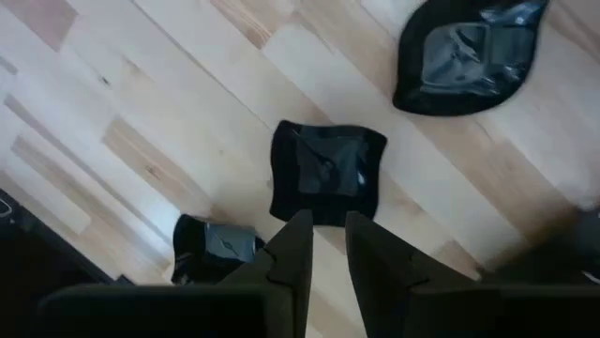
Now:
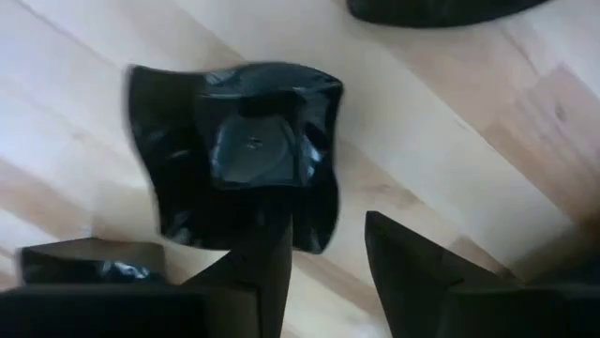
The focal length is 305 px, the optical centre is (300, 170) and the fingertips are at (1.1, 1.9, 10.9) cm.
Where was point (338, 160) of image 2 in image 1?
[380, 181]
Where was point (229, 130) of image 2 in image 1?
[314, 158]
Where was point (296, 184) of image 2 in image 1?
[350, 194]
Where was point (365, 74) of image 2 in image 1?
[399, 135]
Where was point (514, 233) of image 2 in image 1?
[483, 239]
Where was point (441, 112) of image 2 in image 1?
[440, 159]
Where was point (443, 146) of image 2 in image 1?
[441, 180]
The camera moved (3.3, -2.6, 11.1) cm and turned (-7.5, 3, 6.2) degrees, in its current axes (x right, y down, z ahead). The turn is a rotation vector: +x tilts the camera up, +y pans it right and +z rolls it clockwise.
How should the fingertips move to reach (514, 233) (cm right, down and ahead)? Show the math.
In image 1: (483, 239)
Lens distortion: small
With the camera's turn undone = (483, 239) rotated by (7.5, -3, -6.2) degrees = (463, 178)
Parallax in y = 178 - 233 = -55 px
Pixels from centre = 178 - 170 = 8 px
Depth = (focal length * move down - pixels from centre * move ahead) / parallax = (305 * (-2.6) - 8 * 11.1) / (-55) = (-793 - 88.8) / (-55) = -881.8 / (-55) = 16.0 cm
Right of the camera: about 11.4 cm
Down from the camera: about 3.4 cm
Offset = (right, down, depth) - fingertips = (11.4, 3.4, 16.0) - (1.1, 1.9, 10.9) = (10.3, 1.5, 5.1) cm
Is that point where the fingertips would close? no
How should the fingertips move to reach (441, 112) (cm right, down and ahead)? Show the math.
In image 1: (440, 159)
Lens distortion: small
With the camera's turn undone = (440, 159) rotated by (7.5, -3, -6.2) degrees = (419, 105)
Parallax in x = 419 - 441 = -22 px
Pixels from centre = 419 - 300 = 119 px
Depth = (focal length * move right - pixels from centre * move ahead) / parallax = (305 * 3.3 - 119 * 11.1) / (-22) = (1006.5 - 1320.9) / (-22) = -314.4 / (-22) = 14.3 cm
Right of the camera = (x - centre x) * depth / focal length = (441 - 300) * 14.3 / 305 = 6.6 cm
Down from the camera = (y - centre y) * depth / focal length = (112 - 170) * 14.3 / 305 = -2.7 cm
Offset = (right, down, depth) - fingertips = (6.6, -2.7, 14.3) - (1.1, 1.9, 10.9) = (5.5, -4.6, 3.4) cm
Is that point where the fingertips would close? no
